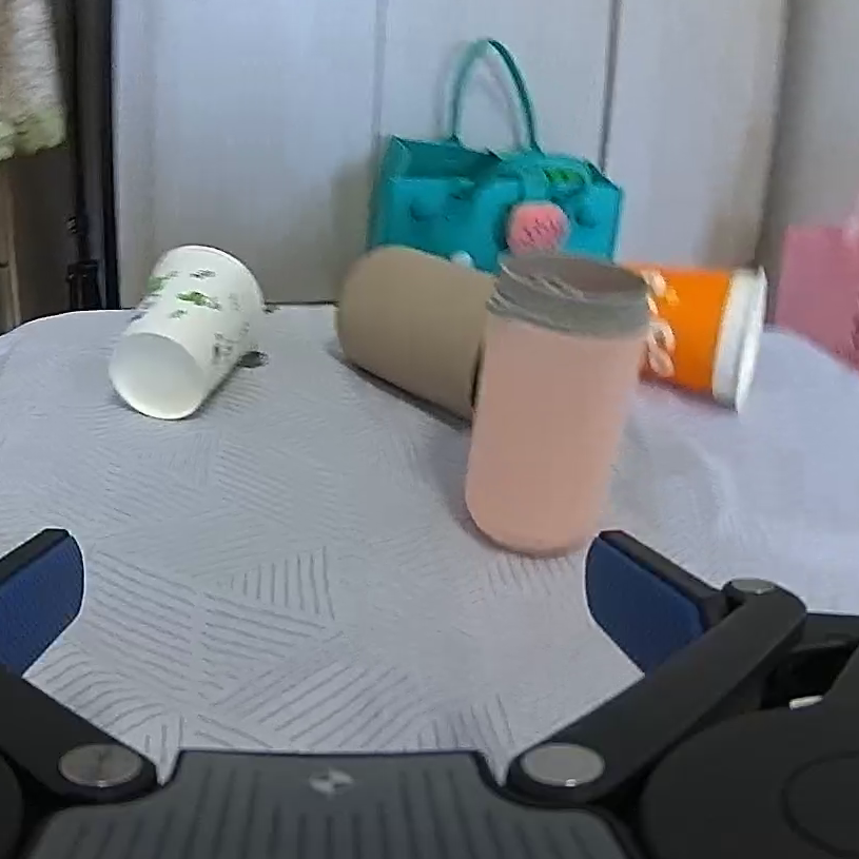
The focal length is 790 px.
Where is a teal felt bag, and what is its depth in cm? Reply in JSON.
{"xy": [442, 199], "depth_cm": 86.9}
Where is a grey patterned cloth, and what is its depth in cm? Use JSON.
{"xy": [295, 580], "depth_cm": 28.8}
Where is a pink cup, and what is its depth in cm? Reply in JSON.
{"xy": [565, 318], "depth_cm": 26.3}
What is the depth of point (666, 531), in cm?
32.6
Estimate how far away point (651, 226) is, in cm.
116.5
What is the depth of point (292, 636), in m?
0.26
